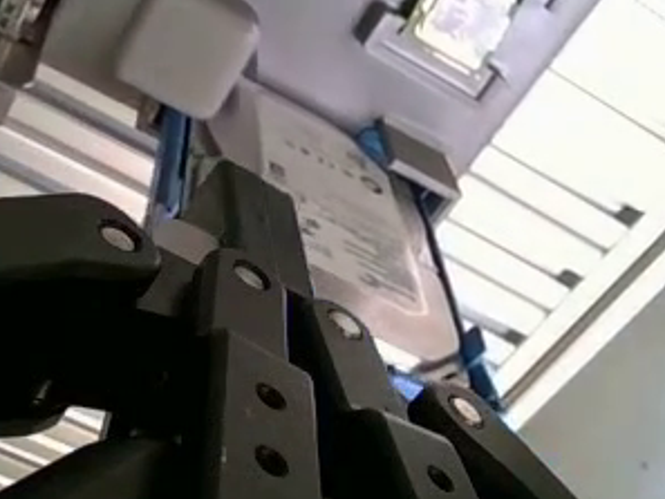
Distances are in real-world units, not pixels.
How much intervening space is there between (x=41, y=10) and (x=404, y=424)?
0.763ft

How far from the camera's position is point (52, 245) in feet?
0.318

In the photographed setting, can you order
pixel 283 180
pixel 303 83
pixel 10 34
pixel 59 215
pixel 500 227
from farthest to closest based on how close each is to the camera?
pixel 500 227 > pixel 303 83 > pixel 283 180 > pixel 10 34 > pixel 59 215

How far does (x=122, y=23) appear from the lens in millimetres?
339

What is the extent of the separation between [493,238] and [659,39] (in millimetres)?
108

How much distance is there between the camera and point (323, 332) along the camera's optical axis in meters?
0.118

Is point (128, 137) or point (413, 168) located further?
point (128, 137)

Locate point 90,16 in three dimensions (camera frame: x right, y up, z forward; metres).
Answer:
(-0.095, 0.091, 0.337)

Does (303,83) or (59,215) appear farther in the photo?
(303,83)

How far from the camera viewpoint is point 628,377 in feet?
5.174

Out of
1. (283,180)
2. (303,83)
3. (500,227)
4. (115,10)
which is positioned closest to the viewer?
(283,180)

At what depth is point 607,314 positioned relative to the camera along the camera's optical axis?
17.73 inches

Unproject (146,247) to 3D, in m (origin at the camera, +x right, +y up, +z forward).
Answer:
(-0.024, 0.000, 0.113)

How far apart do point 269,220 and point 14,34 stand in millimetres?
156

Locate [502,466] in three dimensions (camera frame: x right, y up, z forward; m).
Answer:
(0.020, -0.026, 0.111)

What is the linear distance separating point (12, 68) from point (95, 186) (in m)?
0.148

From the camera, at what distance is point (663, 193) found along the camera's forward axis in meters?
0.417

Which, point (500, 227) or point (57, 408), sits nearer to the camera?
point (57, 408)

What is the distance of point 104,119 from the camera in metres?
0.367

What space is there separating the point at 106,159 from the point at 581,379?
1323mm

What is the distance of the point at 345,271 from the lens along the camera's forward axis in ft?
0.901

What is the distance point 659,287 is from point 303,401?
15.03 inches

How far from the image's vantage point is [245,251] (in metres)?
0.131
